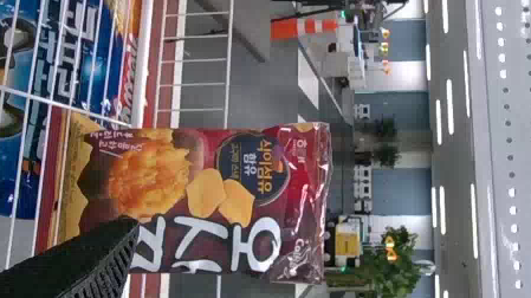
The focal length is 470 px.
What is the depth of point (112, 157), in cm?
37.5
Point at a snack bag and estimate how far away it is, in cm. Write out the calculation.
Position in the image: (228, 201)
Endpoints: (69, 202), (324, 202)
Size in the image = 324 - 69 = 255 px
Actual size ≈ 22.2 cm
Distance = focal length * actual size / size in the image = 470 * 22.2 / 255 = 40.9 cm
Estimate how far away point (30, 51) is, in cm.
43.8
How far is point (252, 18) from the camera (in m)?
1.54
